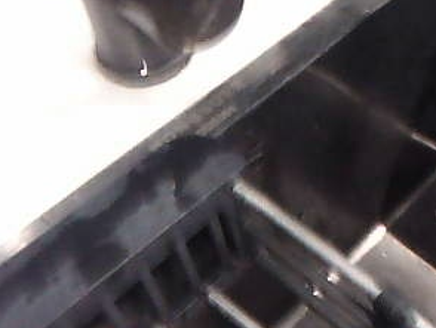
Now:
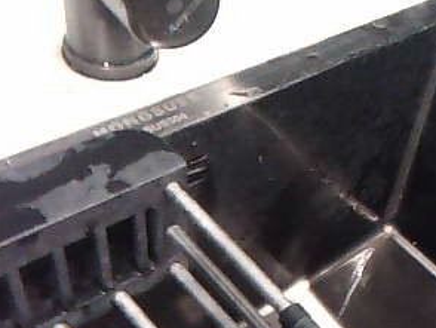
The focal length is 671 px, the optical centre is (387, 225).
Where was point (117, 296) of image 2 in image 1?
[210, 297]
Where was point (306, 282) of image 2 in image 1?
[382, 227]
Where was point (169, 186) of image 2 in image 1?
[235, 188]
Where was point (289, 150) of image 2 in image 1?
[343, 110]
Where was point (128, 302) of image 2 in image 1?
[220, 300]
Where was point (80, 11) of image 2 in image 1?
[107, 26]
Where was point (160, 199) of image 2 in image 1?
[230, 203]
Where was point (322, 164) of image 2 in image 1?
[377, 113]
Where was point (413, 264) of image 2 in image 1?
out of view
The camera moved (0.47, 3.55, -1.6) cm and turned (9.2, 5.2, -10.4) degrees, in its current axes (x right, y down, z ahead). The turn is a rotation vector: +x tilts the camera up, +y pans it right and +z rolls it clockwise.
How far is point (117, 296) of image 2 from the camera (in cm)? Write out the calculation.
In image 1: (210, 297)
Lens distortion: small
With the camera's turn undone = (210, 297) rotated by (-9.2, -5.2, 10.4) degrees = (116, 371)
Shift in y = 371 − 296 = 75 px
Pixels from centre = 371 − 225 = 146 px
Depth = (focal length × move down − pixels from centre × move ahead) ÷ shift = (671 × 3.55 − 146 × (-1.6)) ÷ 75 = (2382.05 − (-233.6)) ÷ 75 = 2615.65 ÷ 75 = 34.9 cm
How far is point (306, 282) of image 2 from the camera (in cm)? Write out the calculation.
In image 1: (382, 227)
Lens distortion: small
With the camera's turn undone = (382, 227) rotated by (-9.2, -5.2, 10.4) degrees = (310, 329)
Shift in y = 329 − 282 = 47 px
Pixels from centre = 329 − 225 = 104 px
Depth = (focal length × move down − pixels from centre × move ahead) ÷ shift = (671 × 3.55 − 104 × (-1.6)) ÷ 47 = (2382.05 − (-166.4)) ÷ 47 = 2548.45 ÷ 47 = 54.2 cm
